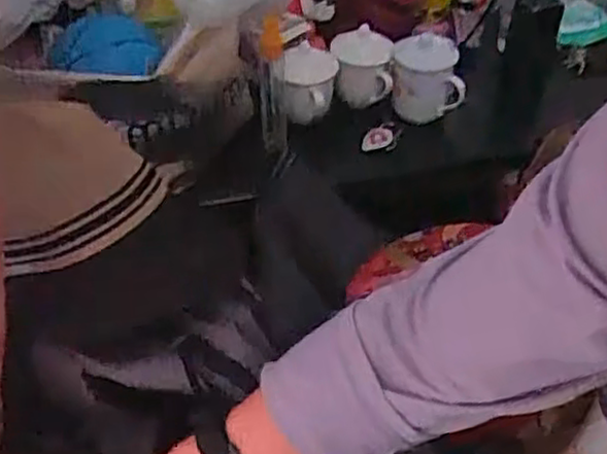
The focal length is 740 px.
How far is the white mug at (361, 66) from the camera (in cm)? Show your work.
Edge pixels: (362, 24), (362, 109)
Physical span ≈ 12.1 cm
Span in the image = 109 - 24 = 85 px
Distance = focal length × physical span / span in the image = 740 × 12.1 / 85 = 105.3 cm
